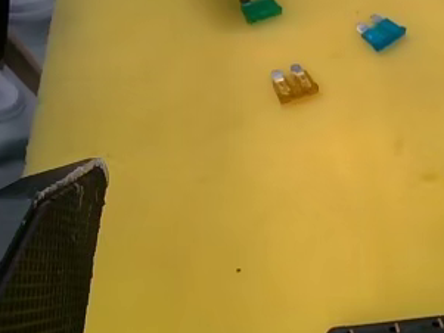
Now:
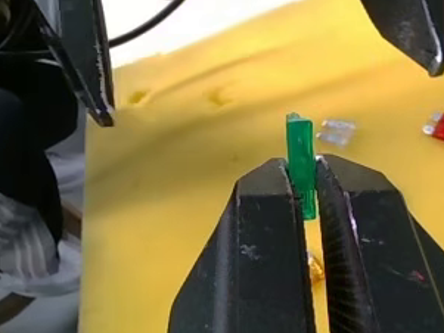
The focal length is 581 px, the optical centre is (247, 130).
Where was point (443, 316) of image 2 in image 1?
on the gripper
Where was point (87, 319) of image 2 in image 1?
[50, 86]
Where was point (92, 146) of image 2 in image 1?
out of view
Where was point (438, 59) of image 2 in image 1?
moved
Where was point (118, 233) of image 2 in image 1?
[95, 12]
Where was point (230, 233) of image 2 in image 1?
on the gripper
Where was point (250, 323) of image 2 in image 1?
on the gripper
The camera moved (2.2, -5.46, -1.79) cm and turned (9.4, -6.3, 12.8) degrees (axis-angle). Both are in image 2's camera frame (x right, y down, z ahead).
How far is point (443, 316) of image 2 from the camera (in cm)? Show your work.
Same point in image 1: it moves with the camera, so can't triangulate
Estimated depth ≈ 6.3 cm
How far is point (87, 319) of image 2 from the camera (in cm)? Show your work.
Same point in image 1: (50, 86)
Lens distortion: small
With the camera's turn undone = (50, 86) rotated by (-9.4, 6.3, -12.8) degrees = (123, 217)
Shift in y = 217 - 319 = -102 px
Pixels from centre = 217 - 130 = 87 px
Depth = (focal length · move down - pixels from centre · move ahead) / shift = (581 · (-5.46) - 87 · (-1.79)) / (-102) = (-3172.26 - (-155.73)) / (-102) = -3016.53 / (-102) = 29.6 cm
